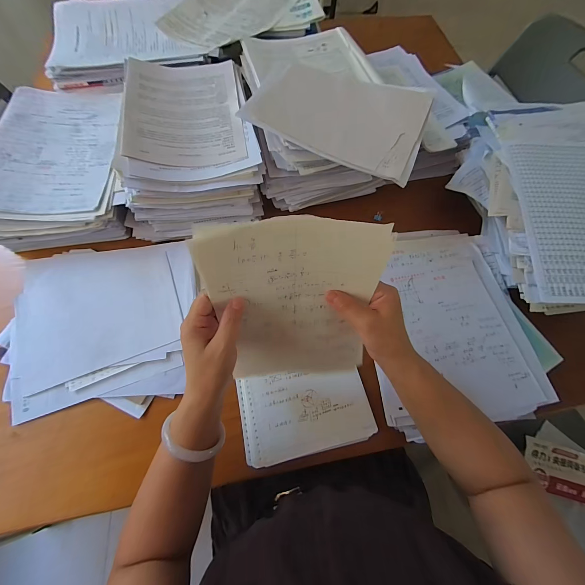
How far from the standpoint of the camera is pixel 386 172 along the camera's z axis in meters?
0.430

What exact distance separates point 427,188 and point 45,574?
81.14 inches

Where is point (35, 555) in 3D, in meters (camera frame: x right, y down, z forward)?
(-1.080, 1.103, 1.154)

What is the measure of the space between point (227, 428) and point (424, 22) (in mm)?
1321

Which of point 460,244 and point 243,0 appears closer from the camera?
point 460,244

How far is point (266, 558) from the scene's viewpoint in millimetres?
245

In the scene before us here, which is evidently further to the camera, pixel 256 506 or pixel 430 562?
pixel 256 506

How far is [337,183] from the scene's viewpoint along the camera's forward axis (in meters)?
0.534

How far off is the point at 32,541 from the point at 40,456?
1300mm

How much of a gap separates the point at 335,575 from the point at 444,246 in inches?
20.24

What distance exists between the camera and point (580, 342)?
2.068 feet

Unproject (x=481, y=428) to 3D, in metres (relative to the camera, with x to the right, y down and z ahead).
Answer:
(0.213, 0.153, 0.310)

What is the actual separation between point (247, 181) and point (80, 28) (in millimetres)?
559

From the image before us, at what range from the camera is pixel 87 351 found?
454 mm

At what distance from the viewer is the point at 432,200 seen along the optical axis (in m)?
0.629

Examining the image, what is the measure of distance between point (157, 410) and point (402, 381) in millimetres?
369

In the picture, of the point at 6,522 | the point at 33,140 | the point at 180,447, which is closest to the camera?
the point at 180,447

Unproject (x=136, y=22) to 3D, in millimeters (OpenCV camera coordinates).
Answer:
(-345, -597, 608)

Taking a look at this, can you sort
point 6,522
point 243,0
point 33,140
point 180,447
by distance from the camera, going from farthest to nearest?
point 243,0, point 33,140, point 6,522, point 180,447

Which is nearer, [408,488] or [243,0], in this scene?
[408,488]

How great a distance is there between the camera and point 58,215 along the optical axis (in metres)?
0.471

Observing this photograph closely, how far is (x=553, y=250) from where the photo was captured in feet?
1.295

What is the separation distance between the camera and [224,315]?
298 millimetres
